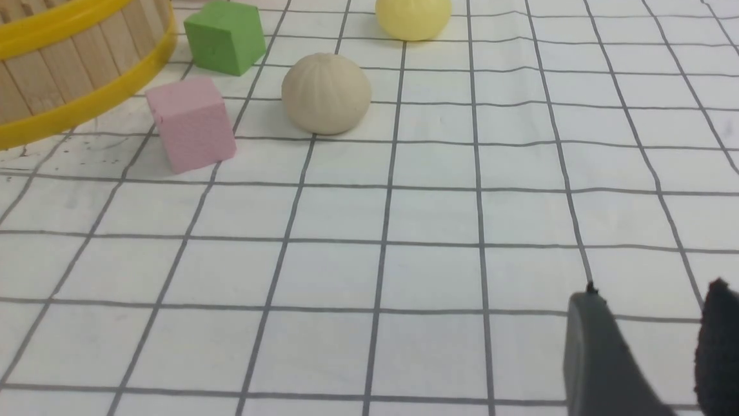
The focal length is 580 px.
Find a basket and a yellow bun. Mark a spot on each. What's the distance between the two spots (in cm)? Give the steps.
Basket: at (85, 10), depth ≈ 33.2 cm
Yellow bun: at (412, 0), depth ≈ 40.6 cm
Difference in the image plane ≈ 18.6 cm
Depth difference = 40.6 - 33.2 = 7.4 cm
Total distance = √(difference in the image plane² + depth difference²) = √(18.6² + 7.4²) = 20.0 cm
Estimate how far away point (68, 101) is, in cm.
34.6
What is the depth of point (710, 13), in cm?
46.4
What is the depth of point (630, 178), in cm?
32.3
